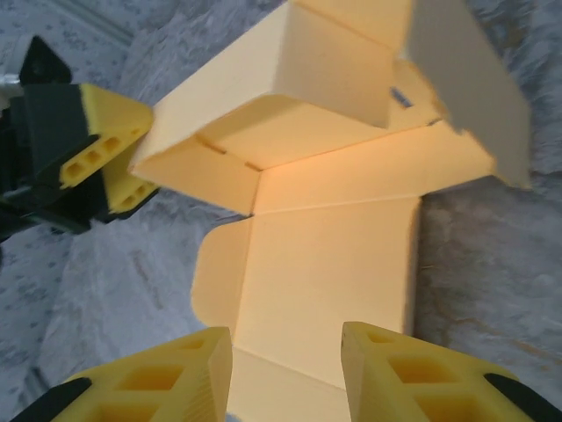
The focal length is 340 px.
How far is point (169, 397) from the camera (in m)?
0.058
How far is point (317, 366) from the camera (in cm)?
19.6
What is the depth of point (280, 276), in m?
0.235
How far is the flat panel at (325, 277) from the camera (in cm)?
20.0
